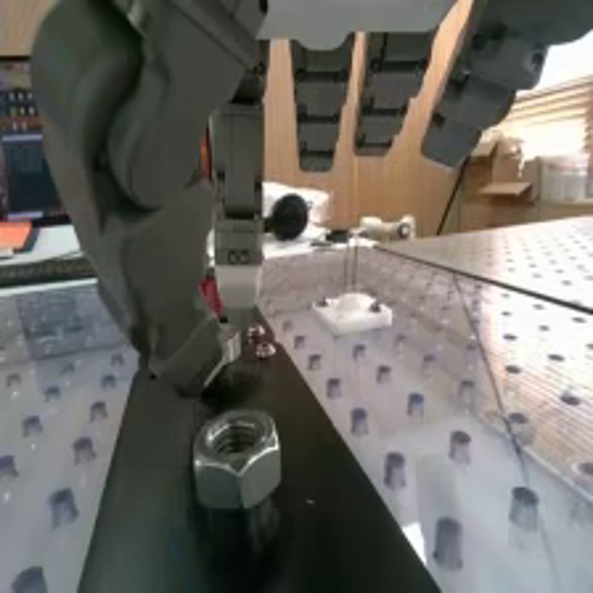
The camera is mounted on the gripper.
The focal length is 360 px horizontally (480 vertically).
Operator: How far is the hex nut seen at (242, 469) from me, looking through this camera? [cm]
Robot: It's roughly 7.4 cm from the lens.
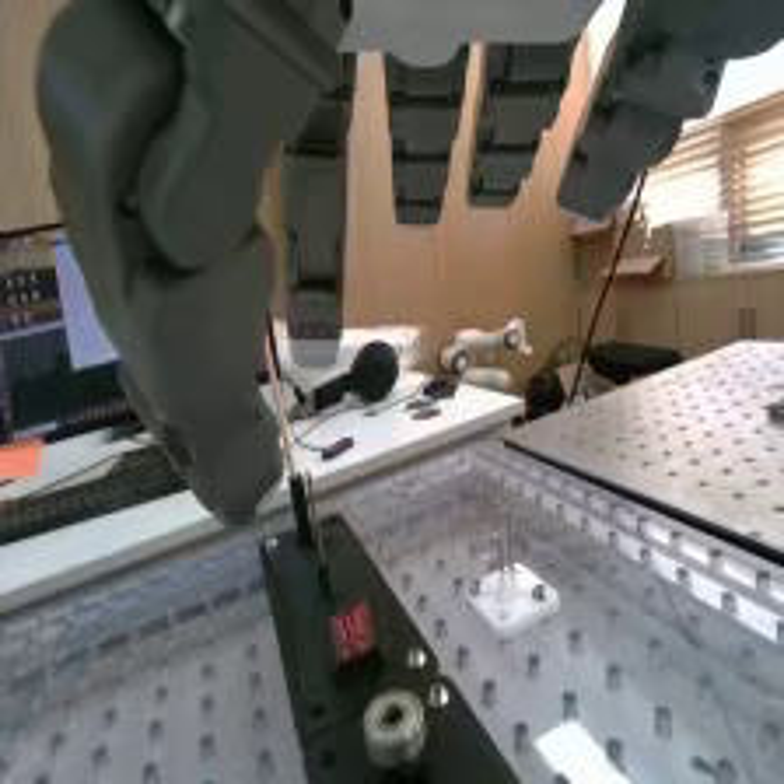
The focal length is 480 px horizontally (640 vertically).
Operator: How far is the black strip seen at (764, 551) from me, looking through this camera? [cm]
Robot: It's roughly 26.3 cm from the lens.
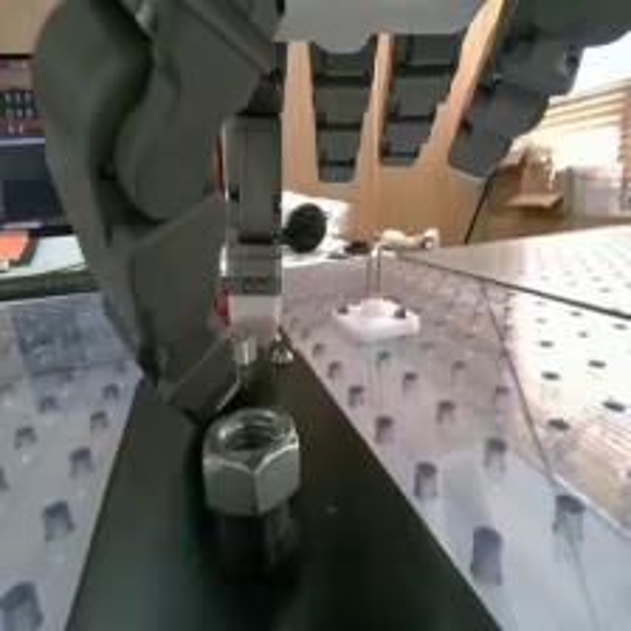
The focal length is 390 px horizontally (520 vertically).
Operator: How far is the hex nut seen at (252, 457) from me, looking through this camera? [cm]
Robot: It's roughly 7.1 cm from the lens.
